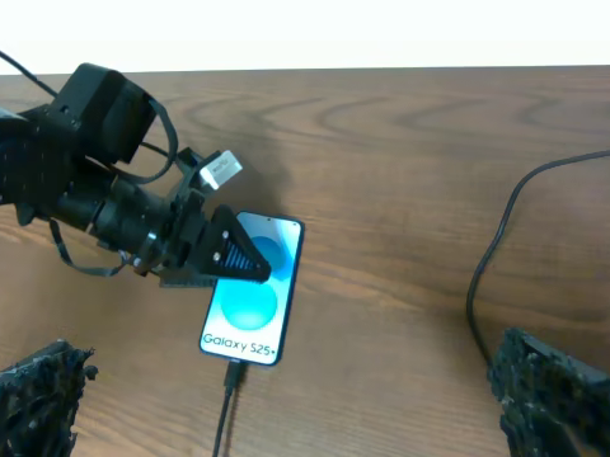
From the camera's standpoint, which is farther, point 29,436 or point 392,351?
point 392,351

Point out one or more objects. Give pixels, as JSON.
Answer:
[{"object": "black cable", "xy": [494, 244]}]

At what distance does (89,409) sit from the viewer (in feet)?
1.276

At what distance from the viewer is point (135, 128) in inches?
12.85

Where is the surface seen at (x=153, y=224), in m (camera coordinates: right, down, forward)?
(-0.123, -0.004, 0.326)

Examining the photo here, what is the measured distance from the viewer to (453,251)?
16.43 inches

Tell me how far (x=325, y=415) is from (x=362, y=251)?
0.535ft

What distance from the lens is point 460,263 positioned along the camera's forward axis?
0.409m

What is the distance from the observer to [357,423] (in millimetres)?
347

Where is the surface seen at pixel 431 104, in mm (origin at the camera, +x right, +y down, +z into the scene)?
(159, -157, 532)

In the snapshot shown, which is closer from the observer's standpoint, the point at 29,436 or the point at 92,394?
the point at 29,436

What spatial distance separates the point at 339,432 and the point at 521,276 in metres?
0.217

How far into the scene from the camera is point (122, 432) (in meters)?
0.373

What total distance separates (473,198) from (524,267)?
0.088 metres

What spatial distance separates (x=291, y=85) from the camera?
1.983 feet

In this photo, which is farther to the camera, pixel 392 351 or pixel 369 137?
pixel 369 137

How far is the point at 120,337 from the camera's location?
42.6cm

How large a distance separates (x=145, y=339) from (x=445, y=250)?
0.319m
